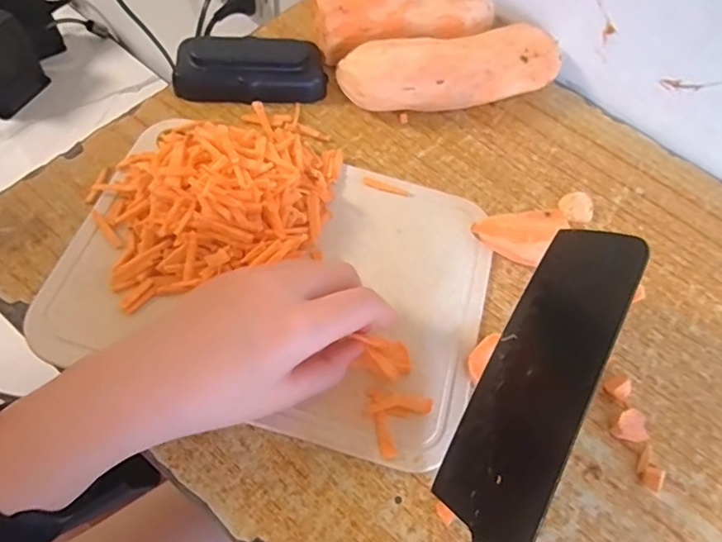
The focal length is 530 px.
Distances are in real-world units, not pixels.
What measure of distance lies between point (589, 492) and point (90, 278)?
11.47 inches

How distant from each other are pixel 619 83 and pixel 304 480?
0.336 meters

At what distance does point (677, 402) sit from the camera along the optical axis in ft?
0.984

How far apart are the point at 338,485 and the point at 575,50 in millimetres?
330

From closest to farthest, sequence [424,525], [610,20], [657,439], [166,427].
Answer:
[166,427] < [424,525] < [657,439] < [610,20]

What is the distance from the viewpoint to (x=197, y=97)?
0.357 m

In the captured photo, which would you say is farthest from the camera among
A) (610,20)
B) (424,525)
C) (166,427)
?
(610,20)

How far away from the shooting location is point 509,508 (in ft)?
0.735

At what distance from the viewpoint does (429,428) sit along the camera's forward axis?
27.9cm

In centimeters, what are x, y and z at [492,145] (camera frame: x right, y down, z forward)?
(9.2, -8.8, 37.0)

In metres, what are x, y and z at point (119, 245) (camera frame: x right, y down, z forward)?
(-0.138, -0.014, 0.301)

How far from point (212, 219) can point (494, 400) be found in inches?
6.82

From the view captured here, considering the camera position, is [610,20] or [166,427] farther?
[610,20]

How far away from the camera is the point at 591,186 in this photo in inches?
14.18

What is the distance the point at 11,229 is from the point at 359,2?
0.829ft

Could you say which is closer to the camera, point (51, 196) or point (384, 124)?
point (51, 196)

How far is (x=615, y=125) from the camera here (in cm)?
38.5

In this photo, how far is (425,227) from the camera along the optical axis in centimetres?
33.3

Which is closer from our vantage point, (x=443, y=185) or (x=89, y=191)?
(x=89, y=191)

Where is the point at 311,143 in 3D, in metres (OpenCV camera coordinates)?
(-0.033, -0.085, 0.351)

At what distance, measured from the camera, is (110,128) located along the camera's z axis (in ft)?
1.121

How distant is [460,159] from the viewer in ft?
1.189

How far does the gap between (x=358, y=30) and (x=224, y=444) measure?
272 mm
